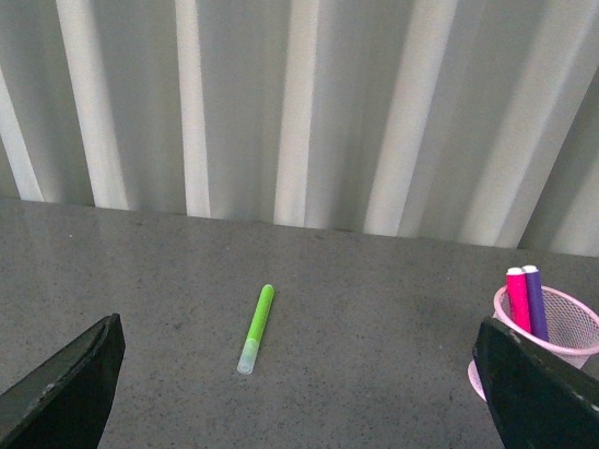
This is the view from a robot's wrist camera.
<question>Tell me the along-axis distance from the gripper's tips to the purple pen.
1) 0.23m
2) 0.13m</question>
<answer>1</answer>
<question>How far left or right of the fingertips is the purple pen?
1) 0.25m left
2) 0.25m right</question>
<answer>2</answer>
